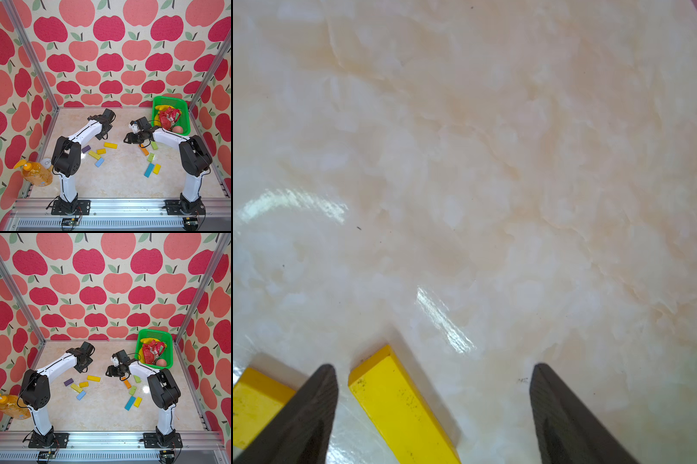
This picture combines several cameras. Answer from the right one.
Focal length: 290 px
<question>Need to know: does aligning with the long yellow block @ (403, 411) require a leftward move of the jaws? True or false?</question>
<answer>true</answer>
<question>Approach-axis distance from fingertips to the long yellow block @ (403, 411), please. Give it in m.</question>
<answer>0.043 m</answer>
